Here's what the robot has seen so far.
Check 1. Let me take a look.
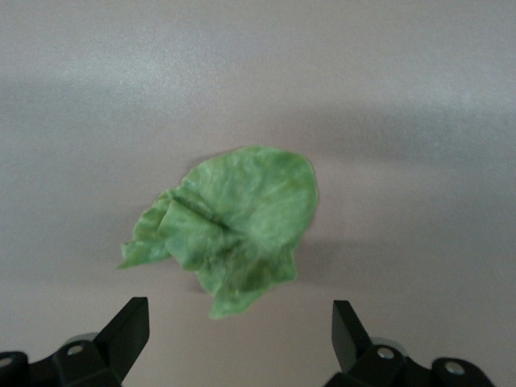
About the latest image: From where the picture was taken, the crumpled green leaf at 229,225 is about twenty centimetres away.
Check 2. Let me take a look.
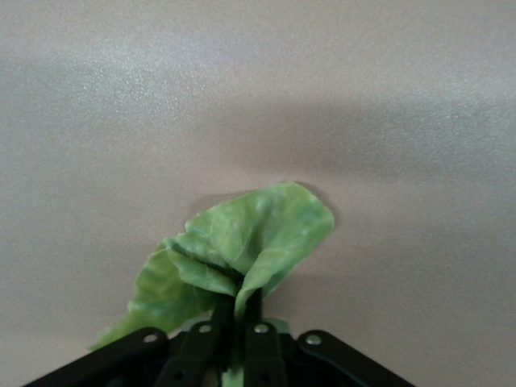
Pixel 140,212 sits fifteen centimetres from the camera.
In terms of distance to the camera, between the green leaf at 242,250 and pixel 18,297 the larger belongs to pixel 18,297.
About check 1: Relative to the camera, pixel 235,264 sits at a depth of twenty centimetres.
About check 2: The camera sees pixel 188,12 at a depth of thirteen centimetres.
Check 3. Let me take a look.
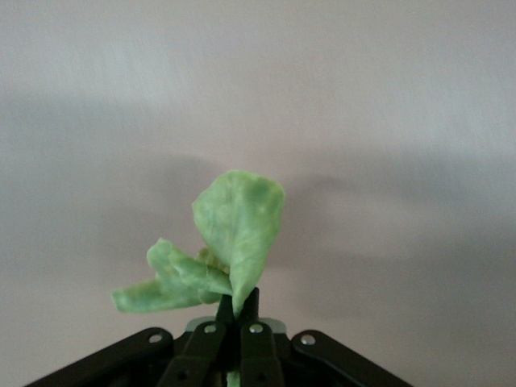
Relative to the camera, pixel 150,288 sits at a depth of sixteen centimetres.
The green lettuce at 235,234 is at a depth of fifteen centimetres.
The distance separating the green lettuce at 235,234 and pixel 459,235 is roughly eighteen centimetres.
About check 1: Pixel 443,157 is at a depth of nineteen centimetres.
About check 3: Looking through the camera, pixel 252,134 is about twenty-two centimetres away.
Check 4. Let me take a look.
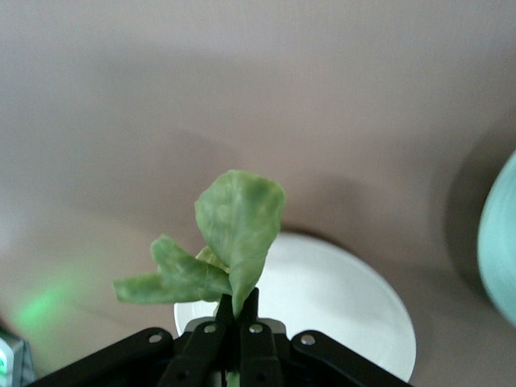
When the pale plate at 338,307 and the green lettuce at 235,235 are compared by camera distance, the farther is the pale plate.
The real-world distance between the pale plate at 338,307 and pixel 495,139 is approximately sixteen centimetres.
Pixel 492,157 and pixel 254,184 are fifteen centimetres apart.
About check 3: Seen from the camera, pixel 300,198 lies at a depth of twenty-three centimetres.
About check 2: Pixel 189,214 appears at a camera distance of fifteen centimetres.
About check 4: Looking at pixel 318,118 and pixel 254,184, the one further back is pixel 318,118.
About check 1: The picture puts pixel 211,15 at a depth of eighteen centimetres.
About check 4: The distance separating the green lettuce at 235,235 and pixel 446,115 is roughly fourteen centimetres.
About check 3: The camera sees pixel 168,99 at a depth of twenty-two centimetres.
